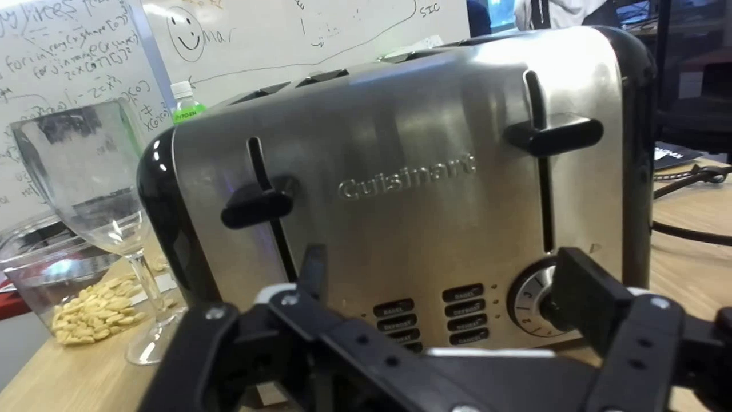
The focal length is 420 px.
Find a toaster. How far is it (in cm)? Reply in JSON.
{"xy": [443, 161], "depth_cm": 20.9}
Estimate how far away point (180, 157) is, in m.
0.208
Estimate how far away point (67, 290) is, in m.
0.424
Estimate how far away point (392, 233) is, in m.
0.222
